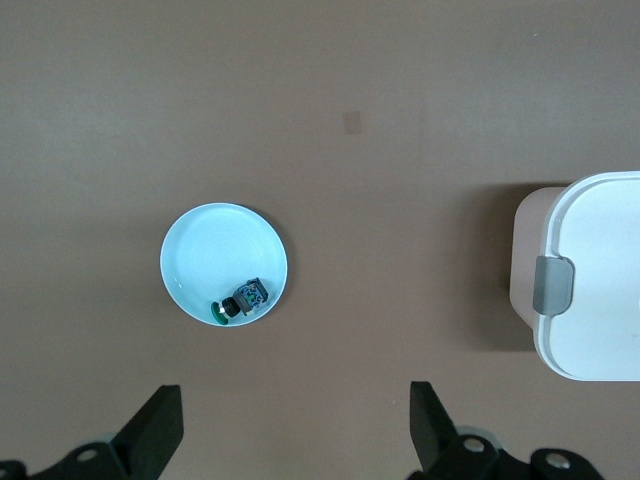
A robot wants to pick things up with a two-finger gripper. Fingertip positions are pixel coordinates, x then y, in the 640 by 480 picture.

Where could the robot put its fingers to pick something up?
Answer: [[239, 277], [273, 313]]

